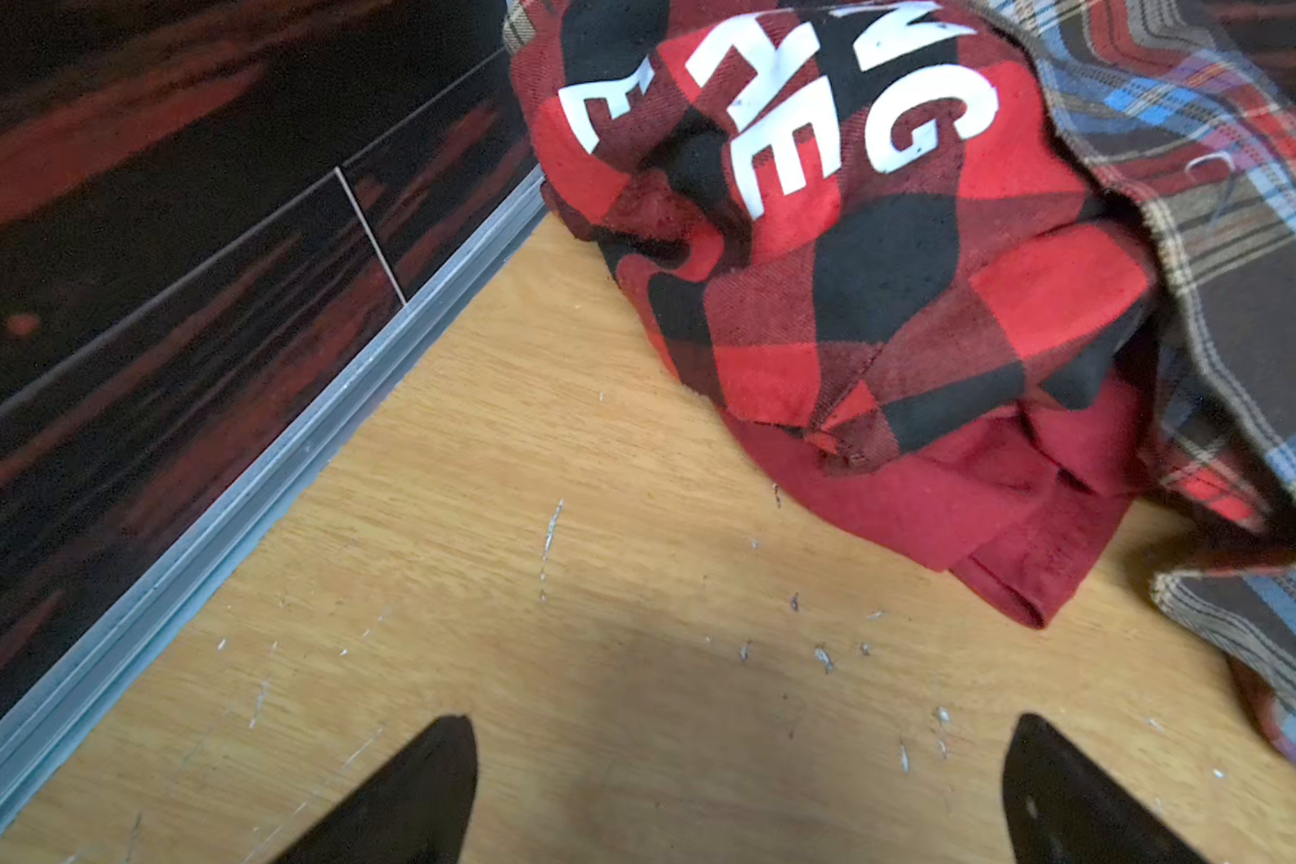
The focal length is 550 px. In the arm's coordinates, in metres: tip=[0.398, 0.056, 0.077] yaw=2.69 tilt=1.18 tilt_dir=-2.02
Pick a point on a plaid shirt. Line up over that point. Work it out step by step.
Plaid shirt: at (1294, 223)
Going straight down, the gripper lands at: (713, 816)
Error right in the image ≈ 0.162 m
Error up in the image ≈ 0.117 m
Image right, in the arm's axes = (cos(yaw), sin(yaw)) = (cos(2.69), sin(2.69)) = (-0.900, 0.436)
Image up, in the arm's axes = (-sin(yaw), cos(yaw)) = (-0.436, -0.900)
Move = error right × image right + error up × image up = 0.162 × (-0.900, 0.436) + 0.117 × (-0.436, -0.900) = (-0.197, -0.035) m
New position = tip + move = (0.398, 0.056) + (-0.197, -0.035) = (0.201, 0.021) m
Length of the move = √((-0.197)² + (-0.035)²) = 0.200 m
Lined up to begin with (within 0.02 m)? 0.200 ≥ 0.02, so no
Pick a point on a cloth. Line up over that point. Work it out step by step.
Cloth: at (1005, 505)
Going straight down, the gripper lands at: (713, 816)
Error right in the image ≈ 0.093 m
Error up in the image ≈ 0.073 m
Image right, in the arm's axes = (cos(yaw), sin(yaw)) = (cos(2.69), sin(2.69)) = (-0.900, 0.436)
Image up, in the arm's axes = (-sin(yaw), cos(yaw)) = (-0.436, -0.900)
Move = error right × image right + error up × image up = 0.093 × (-0.900, 0.436) + 0.073 × (-0.436, -0.900) = (-0.116, -0.025) m
New position = tip + move = (0.398, 0.056) + (-0.116, -0.025) = (0.282, 0.031) m
Length of the move = √((-0.116)² + (-0.025)²) = 0.119 m
Lined up to begin with (within 0.02 m)? 0.119 ≥ 0.02, so no
